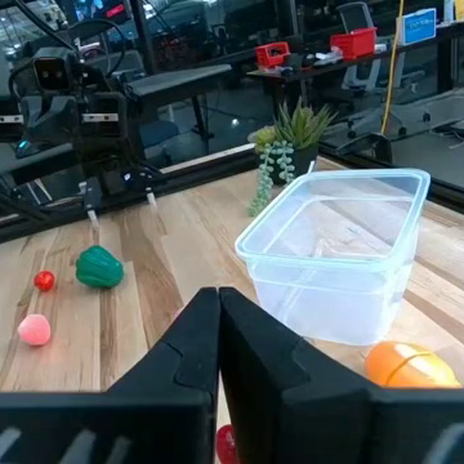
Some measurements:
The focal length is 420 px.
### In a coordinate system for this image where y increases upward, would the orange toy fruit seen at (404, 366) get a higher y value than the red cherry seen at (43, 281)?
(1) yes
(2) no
(2)

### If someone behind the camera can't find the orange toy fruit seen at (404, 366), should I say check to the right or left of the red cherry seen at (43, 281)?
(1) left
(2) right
(2)

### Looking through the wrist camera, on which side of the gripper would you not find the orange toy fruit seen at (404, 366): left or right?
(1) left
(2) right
(1)

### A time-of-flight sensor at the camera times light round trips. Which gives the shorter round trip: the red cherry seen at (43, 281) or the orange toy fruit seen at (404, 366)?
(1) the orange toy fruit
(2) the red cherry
(1)

